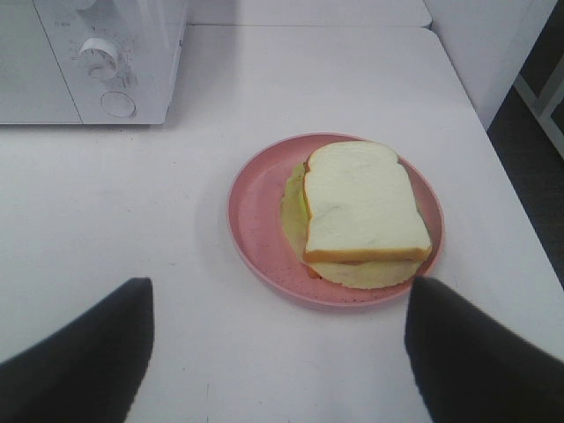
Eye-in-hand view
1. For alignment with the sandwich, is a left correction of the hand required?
no
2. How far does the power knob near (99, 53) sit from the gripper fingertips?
380 millimeters
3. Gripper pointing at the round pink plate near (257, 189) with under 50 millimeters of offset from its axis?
no
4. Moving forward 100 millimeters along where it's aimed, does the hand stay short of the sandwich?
yes
